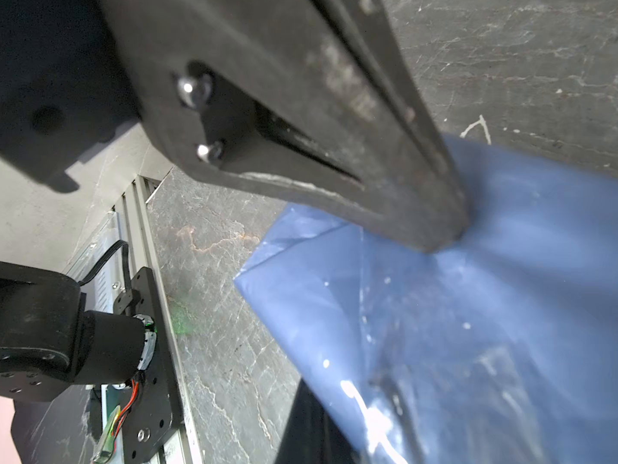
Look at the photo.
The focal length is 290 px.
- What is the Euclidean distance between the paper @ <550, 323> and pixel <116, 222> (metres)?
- Approximately 0.581 metres.
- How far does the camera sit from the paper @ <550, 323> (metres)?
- Roughly 0.046 metres from the viewpoint.
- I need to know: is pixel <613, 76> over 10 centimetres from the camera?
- yes
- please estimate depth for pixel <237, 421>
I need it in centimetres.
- I'd say 23.7 centimetres.
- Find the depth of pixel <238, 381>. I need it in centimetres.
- I'd estimate 25.0 centimetres.
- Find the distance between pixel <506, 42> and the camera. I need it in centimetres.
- Maybe 21.6 centimetres.
